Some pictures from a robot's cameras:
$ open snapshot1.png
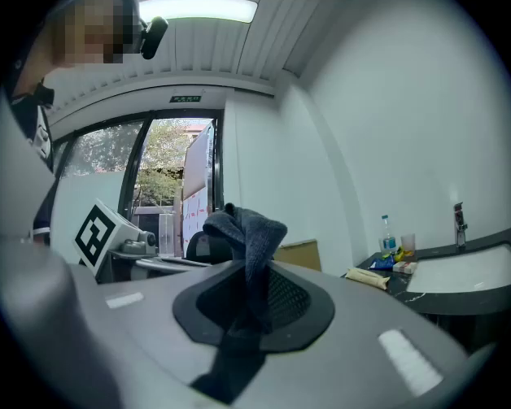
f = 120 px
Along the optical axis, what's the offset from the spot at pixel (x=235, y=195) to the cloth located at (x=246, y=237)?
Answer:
Approximately -70.7 centimetres.
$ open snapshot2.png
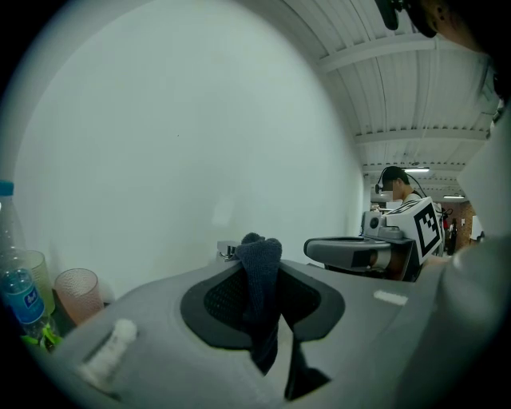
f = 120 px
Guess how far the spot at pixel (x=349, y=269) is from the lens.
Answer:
I'd estimate 10.3 centimetres.
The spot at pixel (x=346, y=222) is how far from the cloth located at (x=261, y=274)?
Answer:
Just about 180.7 centimetres.
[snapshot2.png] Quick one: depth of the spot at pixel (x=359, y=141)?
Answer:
213.6 centimetres or so.
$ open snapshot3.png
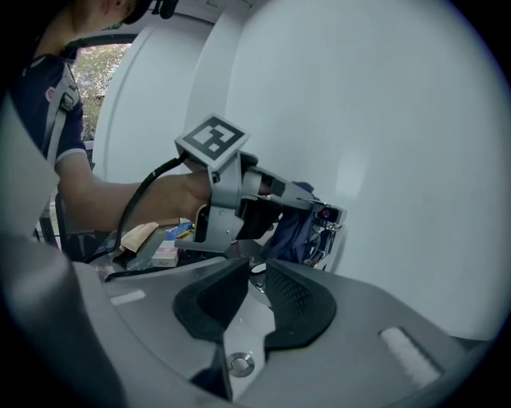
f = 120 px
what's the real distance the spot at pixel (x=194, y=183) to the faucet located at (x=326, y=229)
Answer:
That's roughly 17.8 centimetres.
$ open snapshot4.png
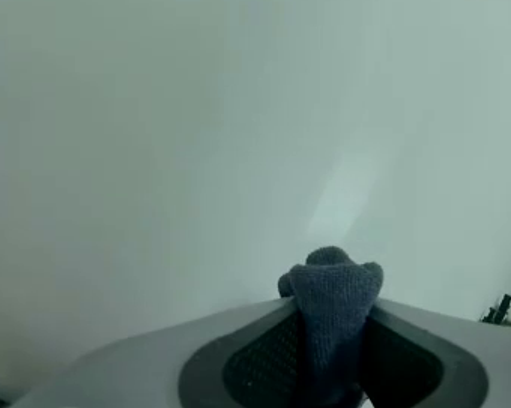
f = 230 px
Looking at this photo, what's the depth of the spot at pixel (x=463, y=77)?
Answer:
It's 18.6 centimetres away.
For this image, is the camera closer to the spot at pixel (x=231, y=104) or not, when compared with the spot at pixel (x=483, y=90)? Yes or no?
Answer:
yes
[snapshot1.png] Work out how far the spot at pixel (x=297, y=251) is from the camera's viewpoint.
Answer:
It's about 75.6 centimetres away.
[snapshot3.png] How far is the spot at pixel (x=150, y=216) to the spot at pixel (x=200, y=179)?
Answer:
Looks like 8.7 centimetres.
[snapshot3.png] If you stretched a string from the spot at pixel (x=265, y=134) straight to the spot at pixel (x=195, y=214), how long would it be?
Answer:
About 32.0 centimetres apart.
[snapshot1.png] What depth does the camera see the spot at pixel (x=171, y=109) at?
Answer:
129.9 centimetres, roughly.
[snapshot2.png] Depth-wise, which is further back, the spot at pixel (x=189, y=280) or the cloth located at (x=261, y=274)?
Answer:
My answer is the cloth located at (x=261, y=274).
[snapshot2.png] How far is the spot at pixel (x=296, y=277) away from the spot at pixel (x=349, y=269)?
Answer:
That's roughly 8.2 centimetres.
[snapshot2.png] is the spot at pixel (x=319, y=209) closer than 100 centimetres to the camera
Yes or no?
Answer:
yes
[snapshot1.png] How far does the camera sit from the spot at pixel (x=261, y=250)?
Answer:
Close to 9.5 centimetres.
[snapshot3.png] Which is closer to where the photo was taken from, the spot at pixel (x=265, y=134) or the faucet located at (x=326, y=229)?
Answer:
The faucet located at (x=326, y=229), I think.
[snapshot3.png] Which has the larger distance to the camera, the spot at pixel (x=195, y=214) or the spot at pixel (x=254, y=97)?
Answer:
The spot at pixel (x=254, y=97) sits farther back.
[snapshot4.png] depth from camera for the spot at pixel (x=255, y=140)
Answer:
Estimated at 13.2 centimetres.
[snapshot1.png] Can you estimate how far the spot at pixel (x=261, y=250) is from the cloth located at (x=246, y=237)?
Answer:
About 1.7 centimetres.
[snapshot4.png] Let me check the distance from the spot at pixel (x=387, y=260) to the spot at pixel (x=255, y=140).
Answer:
~18.3 centimetres
